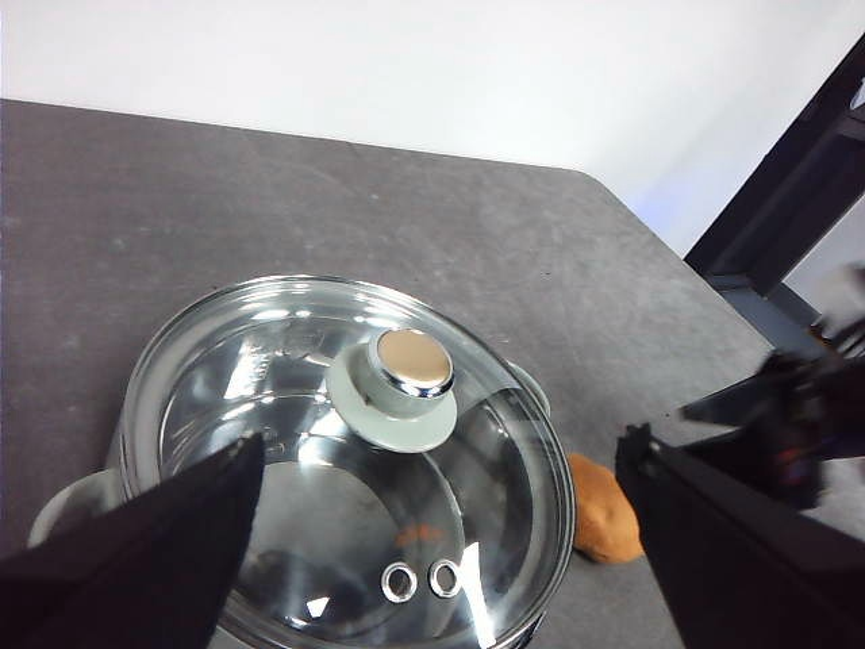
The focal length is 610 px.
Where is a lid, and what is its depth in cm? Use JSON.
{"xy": [415, 514], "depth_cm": 42.2}
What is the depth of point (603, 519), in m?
0.478
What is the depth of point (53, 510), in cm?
25.2
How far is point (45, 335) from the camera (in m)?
0.446
